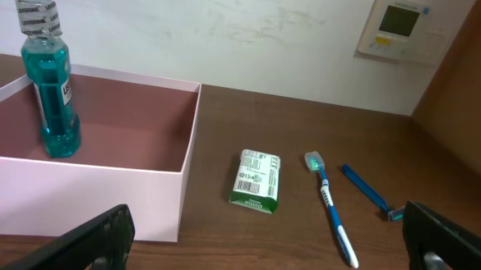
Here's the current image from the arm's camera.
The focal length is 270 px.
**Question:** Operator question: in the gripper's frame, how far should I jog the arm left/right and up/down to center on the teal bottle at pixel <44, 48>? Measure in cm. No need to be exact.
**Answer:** left by 22 centimetres, up by 3 centimetres

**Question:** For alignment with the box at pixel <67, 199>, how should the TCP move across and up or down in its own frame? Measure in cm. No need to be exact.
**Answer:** left by 16 centimetres, down by 8 centimetres

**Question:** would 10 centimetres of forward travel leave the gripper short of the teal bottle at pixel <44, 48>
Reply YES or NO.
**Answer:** YES

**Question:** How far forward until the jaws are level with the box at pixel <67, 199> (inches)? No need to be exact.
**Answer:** ~4 inches

